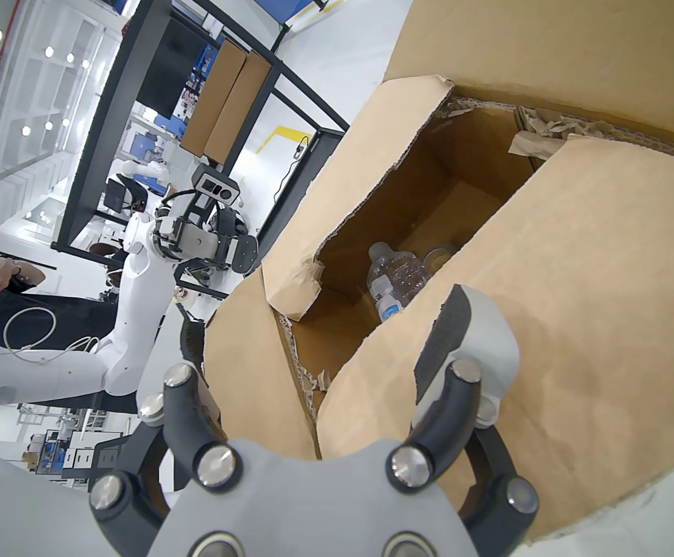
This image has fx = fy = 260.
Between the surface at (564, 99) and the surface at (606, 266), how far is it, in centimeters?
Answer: 8.3 cm.
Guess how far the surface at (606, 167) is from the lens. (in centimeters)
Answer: 10.5 cm.
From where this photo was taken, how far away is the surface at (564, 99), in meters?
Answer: 0.117 m.
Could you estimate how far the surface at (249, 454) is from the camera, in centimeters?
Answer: 6.0 cm.
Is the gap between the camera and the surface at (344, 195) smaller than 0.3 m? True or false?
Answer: True.
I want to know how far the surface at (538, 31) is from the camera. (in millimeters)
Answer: 128 mm.
